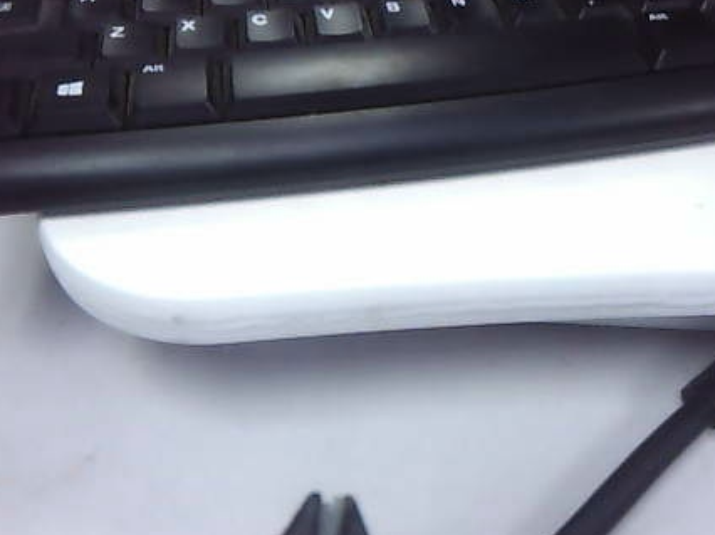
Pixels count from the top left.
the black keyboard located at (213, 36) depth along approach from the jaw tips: 5 inches
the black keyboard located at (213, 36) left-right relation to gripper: left
